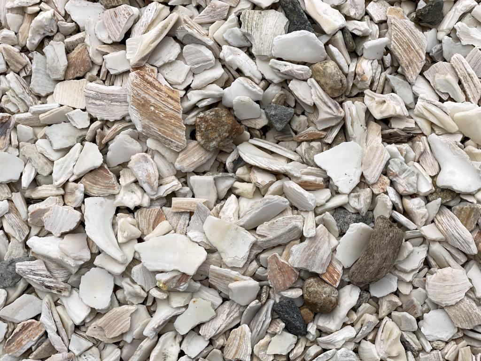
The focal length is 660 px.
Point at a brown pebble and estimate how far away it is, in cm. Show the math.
Location: (377, 253)
Edges: (359, 286), (394, 223)
Size in pixels = sqrt((394 - 359)**2 + (286 - 223)**2) = 72 px
Real size ~ 3.2 cm
Distance = focal length * real size / size in pixels = 660 * 3.2 / 72 = 29.3 cm
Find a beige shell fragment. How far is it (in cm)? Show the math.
Location: (156, 110)
Edges: (132, 73), (181, 149)
Size in pixels = sqrt((181 - 132)**2 + (149 - 73)**2) = 90 px
Real size ~ 4.3 cm
Distance = focal length * real size / size in pixels = 660 * 4.3 / 90 = 31.5 cm
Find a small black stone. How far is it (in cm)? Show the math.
Location: (351, 218)
Edges: (335, 219), (374, 218)
Size in pixels = sqrt((374 - 335)**2 + (219 - 218)**2) = 39 px
Real size ~ 1.8 cm
Distance = focal length * real size / size in pixels = 660 * 1.8 / 39 = 30.5 cm
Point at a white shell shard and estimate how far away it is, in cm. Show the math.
Location: (171, 254)
Edges: (135, 249), (205, 257)
Size in pixels = sqrt((205 - 135)**2 + (257 - 249)**2) = 70 px
Real size ~ 3.2 cm
Distance = focal length * real size / size in pixels = 660 * 3.2 / 70 = 30.2 cm
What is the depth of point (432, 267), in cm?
30.9
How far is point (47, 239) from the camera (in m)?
0.31
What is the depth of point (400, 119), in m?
0.32
